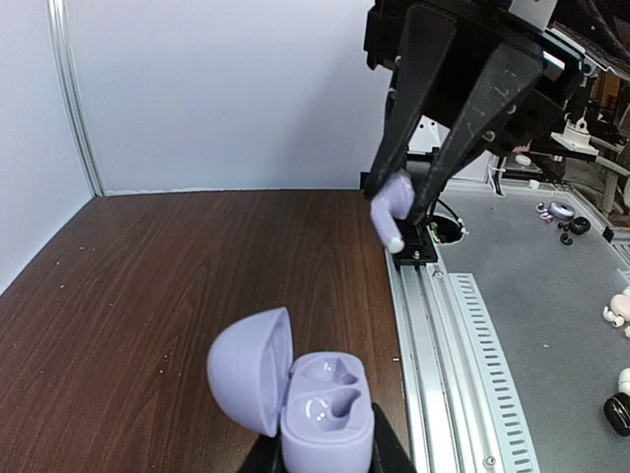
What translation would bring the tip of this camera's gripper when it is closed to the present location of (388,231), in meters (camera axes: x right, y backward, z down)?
(0.019, -0.009, -0.058)

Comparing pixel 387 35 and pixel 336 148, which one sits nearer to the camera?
pixel 387 35

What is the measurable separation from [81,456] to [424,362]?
39.8 centimetres

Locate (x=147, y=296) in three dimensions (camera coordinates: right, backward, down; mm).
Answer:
(-259, -436, 73)

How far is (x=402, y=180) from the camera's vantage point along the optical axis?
0.351 ft

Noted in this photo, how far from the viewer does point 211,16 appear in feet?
1.740

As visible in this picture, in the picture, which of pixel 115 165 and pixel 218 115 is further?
pixel 115 165

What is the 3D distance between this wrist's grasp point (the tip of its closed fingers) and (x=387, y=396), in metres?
0.255

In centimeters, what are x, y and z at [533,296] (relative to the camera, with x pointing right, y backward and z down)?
(30.9, -41.8, 7.3)

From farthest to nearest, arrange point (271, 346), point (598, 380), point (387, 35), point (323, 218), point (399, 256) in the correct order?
point (323, 218)
point (399, 256)
point (598, 380)
point (387, 35)
point (271, 346)

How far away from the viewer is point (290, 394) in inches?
2.91

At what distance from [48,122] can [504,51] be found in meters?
0.865

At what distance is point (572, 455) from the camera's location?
0.746ft

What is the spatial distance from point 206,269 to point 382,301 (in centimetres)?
26.6

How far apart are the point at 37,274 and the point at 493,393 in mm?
760

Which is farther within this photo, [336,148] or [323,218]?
[336,148]

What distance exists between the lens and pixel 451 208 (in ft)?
2.032

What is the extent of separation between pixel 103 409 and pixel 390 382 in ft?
1.069

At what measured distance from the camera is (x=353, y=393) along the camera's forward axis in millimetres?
77

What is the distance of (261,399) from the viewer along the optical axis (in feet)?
0.197

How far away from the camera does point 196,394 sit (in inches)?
12.47

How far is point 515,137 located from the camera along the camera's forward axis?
0.141 metres

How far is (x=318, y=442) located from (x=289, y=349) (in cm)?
4.0

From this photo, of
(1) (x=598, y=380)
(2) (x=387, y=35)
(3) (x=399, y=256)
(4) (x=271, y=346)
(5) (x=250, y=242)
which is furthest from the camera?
(5) (x=250, y=242)

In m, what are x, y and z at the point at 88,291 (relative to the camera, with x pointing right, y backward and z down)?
(-0.381, -0.440, 0.072)

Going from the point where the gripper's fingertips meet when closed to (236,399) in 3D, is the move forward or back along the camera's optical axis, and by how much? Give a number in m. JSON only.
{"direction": "back", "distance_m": 0.034}

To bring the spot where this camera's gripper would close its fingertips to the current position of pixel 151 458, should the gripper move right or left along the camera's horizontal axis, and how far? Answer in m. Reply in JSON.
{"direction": "left", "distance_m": 0.172}
